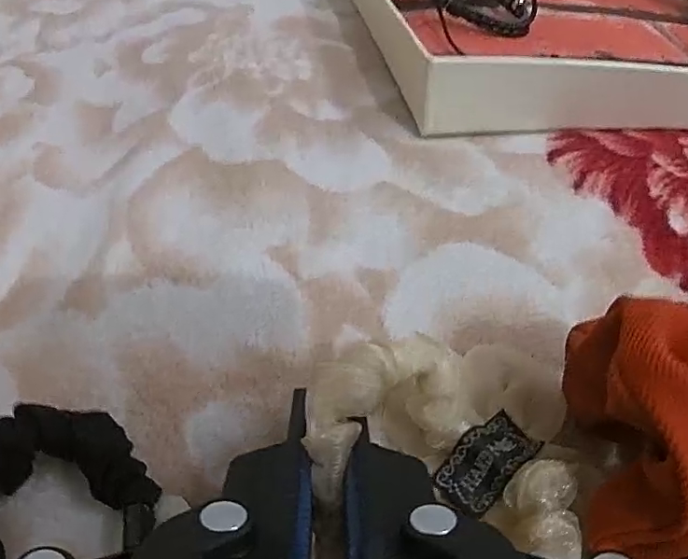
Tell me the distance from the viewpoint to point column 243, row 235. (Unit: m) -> 0.178
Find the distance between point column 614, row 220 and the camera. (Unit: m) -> 0.192
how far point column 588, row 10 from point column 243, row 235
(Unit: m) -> 0.288
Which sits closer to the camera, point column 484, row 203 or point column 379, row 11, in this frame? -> point column 484, row 203
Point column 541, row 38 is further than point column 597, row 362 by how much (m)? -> 0.167
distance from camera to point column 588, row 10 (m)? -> 0.322
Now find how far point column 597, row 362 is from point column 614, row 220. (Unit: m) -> 0.093
